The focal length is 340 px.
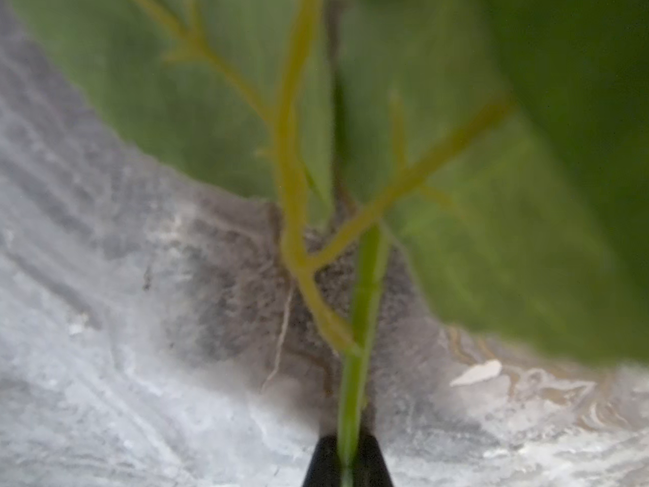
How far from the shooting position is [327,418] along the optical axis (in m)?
0.087

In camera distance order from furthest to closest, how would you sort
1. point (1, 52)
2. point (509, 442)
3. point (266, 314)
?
point (509, 442), point (266, 314), point (1, 52)

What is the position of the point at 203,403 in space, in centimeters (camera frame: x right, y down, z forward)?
(-2.8, 3.6, 8.2)

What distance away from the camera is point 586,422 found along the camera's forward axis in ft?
0.314

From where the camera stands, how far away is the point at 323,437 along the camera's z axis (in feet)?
0.297

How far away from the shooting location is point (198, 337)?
2.83 inches

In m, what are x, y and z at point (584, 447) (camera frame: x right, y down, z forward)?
(0.084, 0.062, 0.103)

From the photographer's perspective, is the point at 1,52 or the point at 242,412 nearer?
the point at 1,52

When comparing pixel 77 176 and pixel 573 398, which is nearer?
pixel 77 176

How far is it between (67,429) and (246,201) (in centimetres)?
7.3

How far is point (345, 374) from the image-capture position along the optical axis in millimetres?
79

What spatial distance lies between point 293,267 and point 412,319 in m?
0.028

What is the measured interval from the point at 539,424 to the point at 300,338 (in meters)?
0.078

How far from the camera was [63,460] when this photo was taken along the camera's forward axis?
9.1cm

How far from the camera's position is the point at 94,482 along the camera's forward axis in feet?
0.316

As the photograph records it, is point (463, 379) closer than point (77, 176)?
No

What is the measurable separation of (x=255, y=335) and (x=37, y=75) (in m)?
0.051

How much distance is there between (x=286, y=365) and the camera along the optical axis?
7.7cm

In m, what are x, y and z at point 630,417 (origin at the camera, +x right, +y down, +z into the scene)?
(0.093, 0.049, 0.096)

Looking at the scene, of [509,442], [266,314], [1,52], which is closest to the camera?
[1,52]

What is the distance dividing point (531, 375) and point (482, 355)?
0.057 feet

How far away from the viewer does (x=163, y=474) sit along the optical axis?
9.6cm
